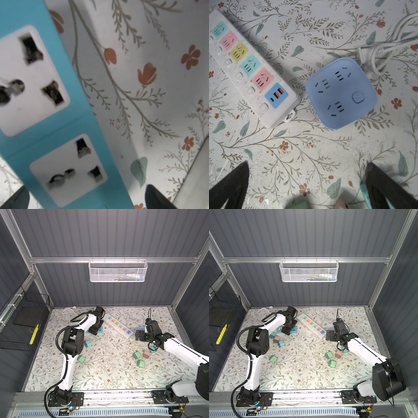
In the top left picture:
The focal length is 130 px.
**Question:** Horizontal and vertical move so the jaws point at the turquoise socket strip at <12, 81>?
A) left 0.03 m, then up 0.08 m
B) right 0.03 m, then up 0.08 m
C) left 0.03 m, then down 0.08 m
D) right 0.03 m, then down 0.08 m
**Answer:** A

